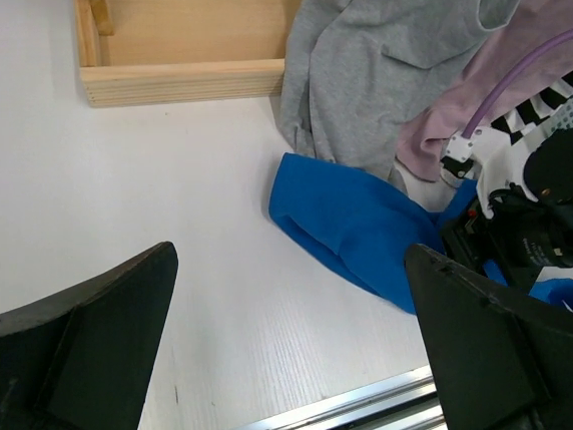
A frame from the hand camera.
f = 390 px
fingertips to the grey garment at (421,16):
41.5 cm.
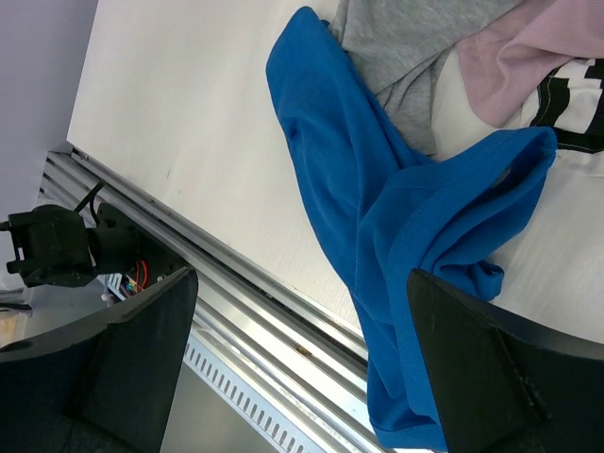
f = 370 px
fingertips to the blue garment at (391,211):
13.7 cm.
